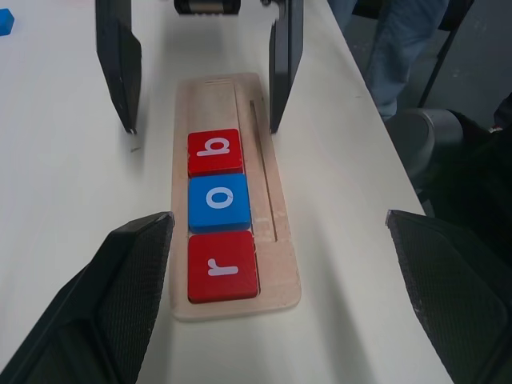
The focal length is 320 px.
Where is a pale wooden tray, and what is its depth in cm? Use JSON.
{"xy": [276, 239], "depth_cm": 14.7}
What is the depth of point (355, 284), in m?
0.138
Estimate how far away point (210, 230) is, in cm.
14.6
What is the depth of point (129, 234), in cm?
7.6
